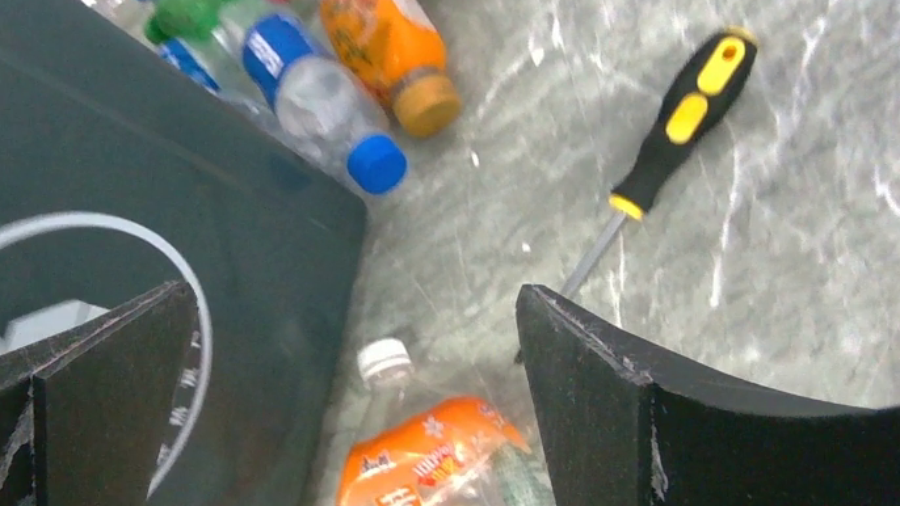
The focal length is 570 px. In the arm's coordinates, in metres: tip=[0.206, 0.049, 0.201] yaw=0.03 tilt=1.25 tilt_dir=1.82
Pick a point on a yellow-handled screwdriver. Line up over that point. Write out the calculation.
Yellow-handled screwdriver: pixel (709, 84)
Where the gripper would land: (560, 355)
Offset right in the picture ≈ 0.091 m
Offset up in the picture ≈ 0.121 m
Picture right, in the arm's axes = (cos(yaw), sin(yaw)) = (cos(0.03), sin(0.03)) = (1.000, 0.030)
Picture up, in the arm's axes = (-sin(yaw), cos(yaw)) = (-0.030, 1.000)
Move = offset right × picture right + offset up × picture up = 0.091 × (1.000, 0.030) + 0.121 × (-0.030, 1.000) = (0.087, 0.124) m
Target = tip + move = (0.206, 0.049) + (0.087, 0.124) = (0.293, 0.173) m
Distance to move = √(0.087² + 0.124²) = 0.151 m
Lined up already (within 0.02 m)? 0.151 ≥ 0.02, so no
